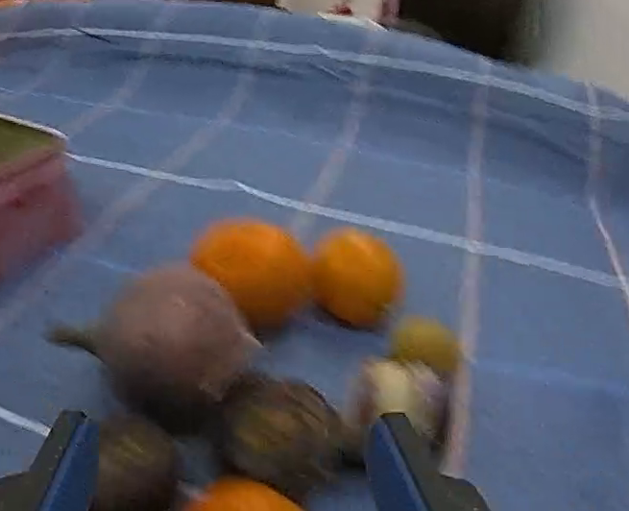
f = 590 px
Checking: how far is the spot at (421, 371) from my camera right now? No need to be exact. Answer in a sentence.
I'd say 0.18m.

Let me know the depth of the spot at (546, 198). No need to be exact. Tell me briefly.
Depth: 0.37m.

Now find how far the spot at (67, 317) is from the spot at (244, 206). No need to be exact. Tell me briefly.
0.12m or so.

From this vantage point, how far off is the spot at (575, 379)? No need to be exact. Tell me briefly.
0.22m or so.

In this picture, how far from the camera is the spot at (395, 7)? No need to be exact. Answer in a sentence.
Its depth is about 2.16m.

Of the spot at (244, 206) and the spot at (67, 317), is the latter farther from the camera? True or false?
False.

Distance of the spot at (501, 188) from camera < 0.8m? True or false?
True.

